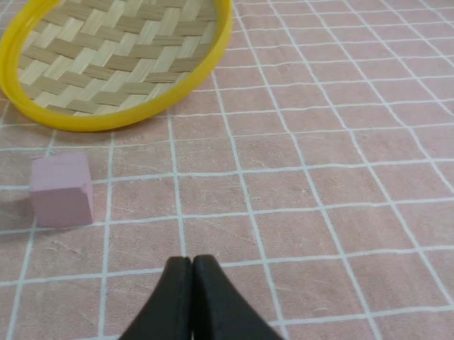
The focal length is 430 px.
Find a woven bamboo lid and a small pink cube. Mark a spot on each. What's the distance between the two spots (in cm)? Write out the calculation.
Woven bamboo lid: pixel (112, 50), depth ≈ 41.9 cm
Small pink cube: pixel (61, 182), depth ≈ 26.1 cm
Offset across the image ≈ 12.8 cm
Depth offset = 41.9 - 26.1 = 15.8 cm
Total distance = sqrt(offset across the image^2 + depth offset^2) = sqrt(12.8^2 + 15.8^2) = 20.3 cm
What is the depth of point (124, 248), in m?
0.27
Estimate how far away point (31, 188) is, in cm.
25.8
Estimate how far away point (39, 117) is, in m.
0.36
